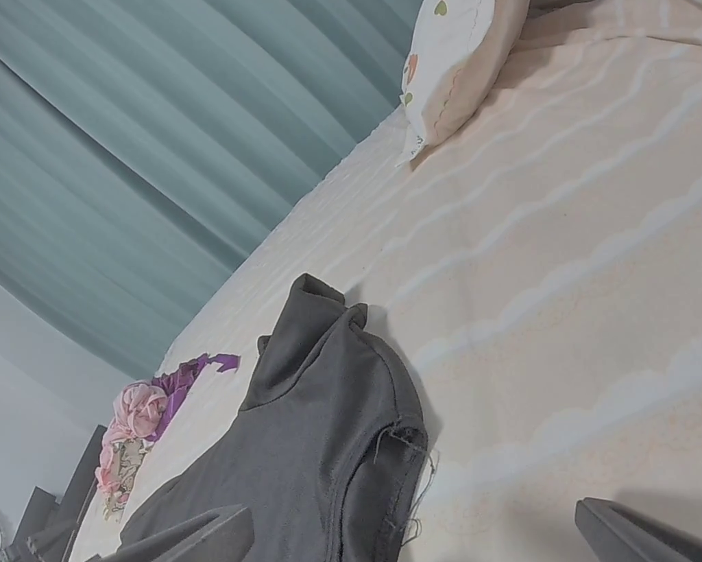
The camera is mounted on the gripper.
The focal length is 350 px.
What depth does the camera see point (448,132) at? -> ~444 mm.
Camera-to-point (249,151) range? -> ~1518 mm.
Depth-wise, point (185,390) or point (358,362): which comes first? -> Point (358,362).
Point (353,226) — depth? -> ~493 mm.
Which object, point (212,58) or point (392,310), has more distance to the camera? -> Point (212,58).
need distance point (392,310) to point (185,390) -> ~613 mm.
